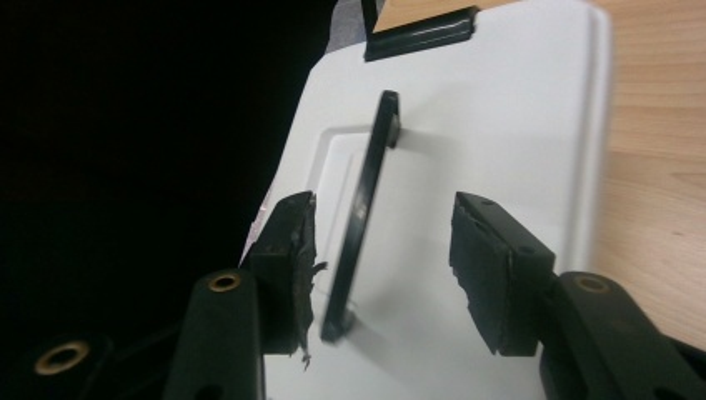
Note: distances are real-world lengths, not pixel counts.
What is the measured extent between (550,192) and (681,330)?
0.480ft

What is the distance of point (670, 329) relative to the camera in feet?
0.68

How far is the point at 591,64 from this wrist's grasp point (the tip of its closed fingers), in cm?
12.1

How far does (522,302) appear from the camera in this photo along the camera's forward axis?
7.4 cm

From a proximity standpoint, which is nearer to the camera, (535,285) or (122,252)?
(535,285)

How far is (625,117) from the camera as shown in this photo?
0.26 metres

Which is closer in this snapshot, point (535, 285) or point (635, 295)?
point (535, 285)

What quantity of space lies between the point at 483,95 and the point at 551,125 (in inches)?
1.53

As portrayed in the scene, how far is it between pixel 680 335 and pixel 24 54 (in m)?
1.09

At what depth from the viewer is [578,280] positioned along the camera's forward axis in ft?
0.23

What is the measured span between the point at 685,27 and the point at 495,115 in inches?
7.72

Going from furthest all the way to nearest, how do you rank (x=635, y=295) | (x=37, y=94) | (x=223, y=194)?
(x=223, y=194) → (x=37, y=94) → (x=635, y=295)

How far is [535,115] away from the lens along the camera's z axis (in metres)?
0.16

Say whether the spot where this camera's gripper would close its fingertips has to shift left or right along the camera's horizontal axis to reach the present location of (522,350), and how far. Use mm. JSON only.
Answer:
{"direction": "right", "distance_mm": 28}

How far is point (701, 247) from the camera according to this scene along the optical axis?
211 mm

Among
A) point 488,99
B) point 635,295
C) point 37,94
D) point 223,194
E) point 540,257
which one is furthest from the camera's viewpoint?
point 223,194

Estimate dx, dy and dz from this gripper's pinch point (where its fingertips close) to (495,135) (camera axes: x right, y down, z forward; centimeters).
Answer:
(5.8, -3.6, 5.7)

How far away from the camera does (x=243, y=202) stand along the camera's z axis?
1.09 meters

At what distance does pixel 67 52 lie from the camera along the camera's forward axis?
77.5cm

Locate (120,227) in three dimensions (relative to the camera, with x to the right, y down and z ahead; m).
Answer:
(-0.579, 0.070, 0.899)

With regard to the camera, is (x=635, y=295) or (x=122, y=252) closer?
(x=635, y=295)

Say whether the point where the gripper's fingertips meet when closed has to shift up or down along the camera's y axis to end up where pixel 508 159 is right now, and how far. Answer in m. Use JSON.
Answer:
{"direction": "up", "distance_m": 0.025}

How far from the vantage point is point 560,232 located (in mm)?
138

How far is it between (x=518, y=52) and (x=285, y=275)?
0.16 meters

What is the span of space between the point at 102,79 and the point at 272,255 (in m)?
0.97

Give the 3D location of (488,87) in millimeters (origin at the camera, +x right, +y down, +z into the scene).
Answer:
(68, -56, 181)

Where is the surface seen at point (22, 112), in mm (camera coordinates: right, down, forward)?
(-712, -188, 776)
